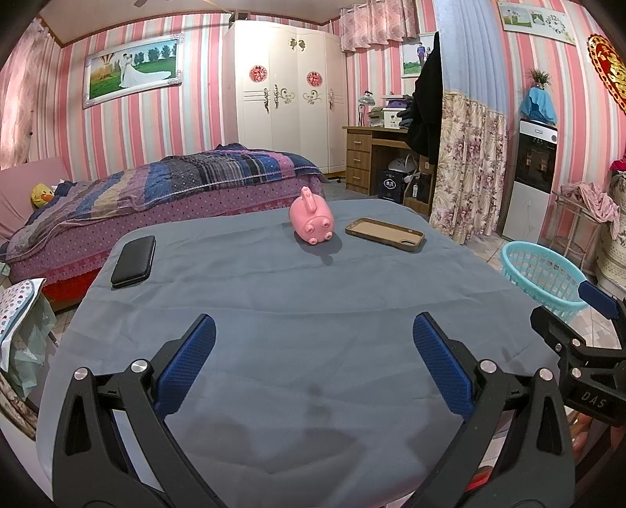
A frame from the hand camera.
Operator: dist the surface at x=297, y=106 to the surface at x=512, y=191?
Options: 4921 mm | 2486 mm
Robot: 2486 mm
Operator: What distance is the surface at x=512, y=191 from the camera at?
Options: 3256 mm | 1485 mm
Robot: 1485 mm
Operator: I need to know which of the surface at x=298, y=233 and the surface at x=217, y=358 is farther from the camera.
Options: the surface at x=298, y=233 | the surface at x=217, y=358
Robot: the surface at x=298, y=233
Operator: What depth does the camera see the surface at x=295, y=295 at?
Options: 549 mm | 100 mm | 311 mm | 176 mm
Robot: 311 mm
Operator: Depth check: which is nearer the camera, the surface at x=297, y=106 or the surface at x=272, y=378?
Options: the surface at x=297, y=106 | the surface at x=272, y=378
Robot: the surface at x=272, y=378
Operator: Estimate the distance that separates the surface at x=217, y=358 and the surface at x=298, y=233.
Options: 506 mm | 268 mm
Robot: 268 mm
Operator: Guess how far the surface at x=503, y=310 is from the lens.
Options: 162 mm | 609 mm | 391 mm | 252 mm
Robot: 252 mm
